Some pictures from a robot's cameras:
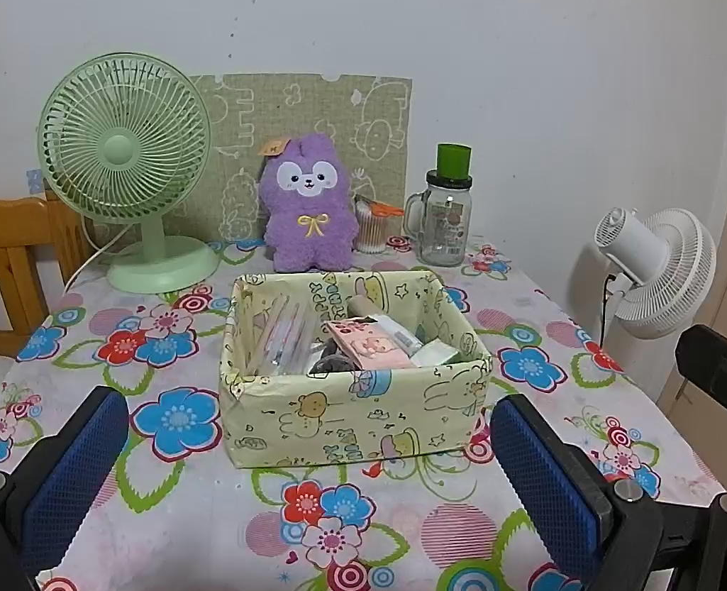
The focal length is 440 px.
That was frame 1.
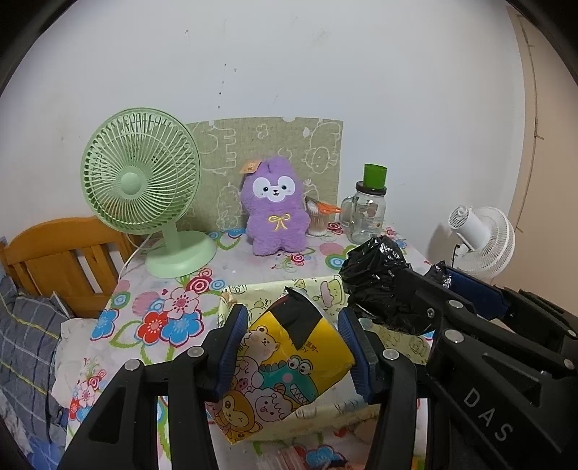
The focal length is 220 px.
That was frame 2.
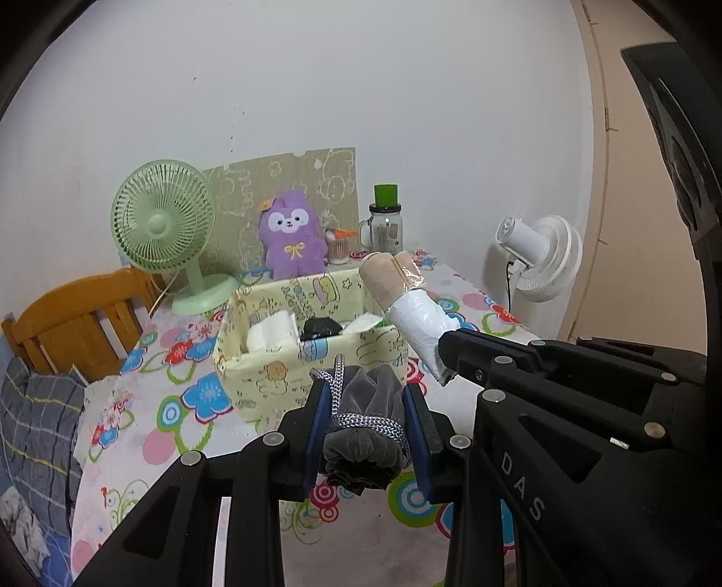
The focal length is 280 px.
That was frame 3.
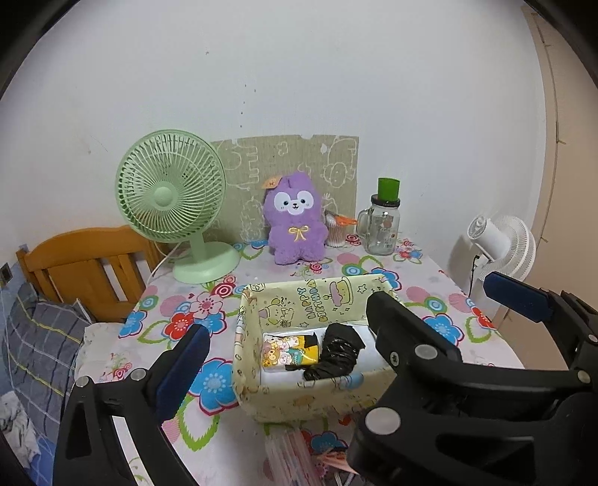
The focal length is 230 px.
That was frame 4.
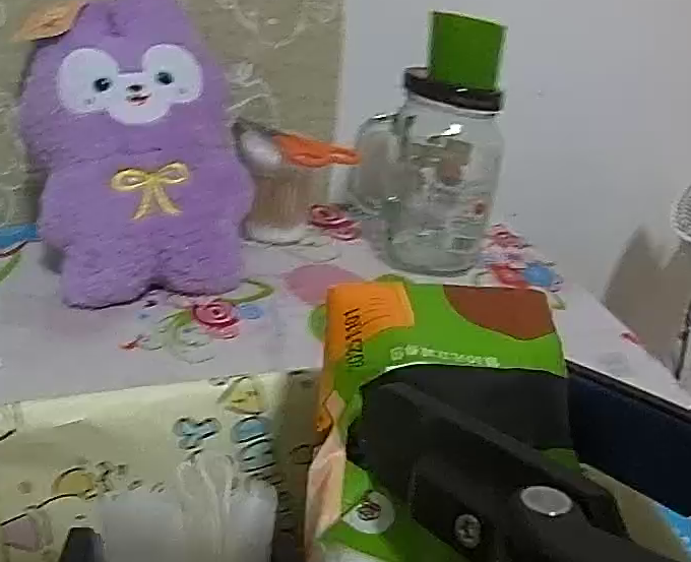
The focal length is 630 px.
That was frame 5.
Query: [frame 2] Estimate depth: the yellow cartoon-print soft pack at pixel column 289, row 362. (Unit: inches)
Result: 3.4 in.
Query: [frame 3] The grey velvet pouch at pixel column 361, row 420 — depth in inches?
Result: 4.1 in.
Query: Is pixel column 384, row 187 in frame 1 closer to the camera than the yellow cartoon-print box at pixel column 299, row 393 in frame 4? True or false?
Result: False.
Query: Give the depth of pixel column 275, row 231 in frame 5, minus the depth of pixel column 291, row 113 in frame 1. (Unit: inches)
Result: -7.6 in.
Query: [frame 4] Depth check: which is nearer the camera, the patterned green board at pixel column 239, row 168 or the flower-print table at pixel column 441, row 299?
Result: The flower-print table.
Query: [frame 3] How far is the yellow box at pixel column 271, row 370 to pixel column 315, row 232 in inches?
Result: 16.5 in.
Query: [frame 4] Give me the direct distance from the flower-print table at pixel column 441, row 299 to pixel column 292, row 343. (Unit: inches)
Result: 12.4 in.
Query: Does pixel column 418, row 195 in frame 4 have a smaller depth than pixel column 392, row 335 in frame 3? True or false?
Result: False.
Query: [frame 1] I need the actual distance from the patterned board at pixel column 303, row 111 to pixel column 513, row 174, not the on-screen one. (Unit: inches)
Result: 16.5 in.
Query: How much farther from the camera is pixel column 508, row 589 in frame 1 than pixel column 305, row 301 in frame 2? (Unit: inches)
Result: 5.4 in.
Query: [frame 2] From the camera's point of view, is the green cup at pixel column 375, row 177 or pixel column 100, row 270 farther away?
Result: Pixel column 100, row 270.
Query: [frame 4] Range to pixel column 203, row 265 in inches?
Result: 19.3 in.
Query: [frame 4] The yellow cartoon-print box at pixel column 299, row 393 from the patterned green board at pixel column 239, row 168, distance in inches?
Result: 20.8 in.
